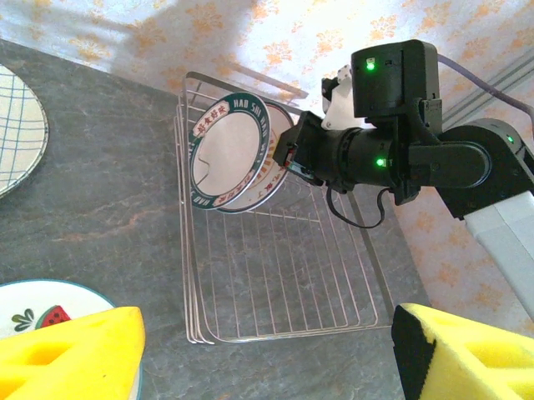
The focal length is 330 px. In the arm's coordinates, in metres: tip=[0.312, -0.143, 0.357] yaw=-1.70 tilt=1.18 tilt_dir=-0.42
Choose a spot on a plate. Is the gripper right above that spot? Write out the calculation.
Plate: pixel (229, 137)
Going straight down, the gripper lands: below the image
Offset right in the image: about 0.086 m
Offset up in the image: about 0.333 m
Image right, in the arm's axes = (cos(yaw), sin(yaw)) = (cos(-1.70), sin(-1.70)) = (-0.129, -0.992)
Image up, in the arm's axes = (-sin(yaw), cos(yaw)) = (0.992, -0.129)
Move = offset right * image right + offset up * image up = 0.086 * (-0.129, -0.992) + 0.333 * (0.992, -0.129) = (0.319, -0.128) m
Target = tip + move = (0.312, -0.143) + (0.319, -0.128) = (0.631, -0.271) m
Distance to move = sqrt(0.319^2 + (-0.128)^2) = 0.344 m
Lined up (within 0.02 m)? 0.344 >= 0.02, so no
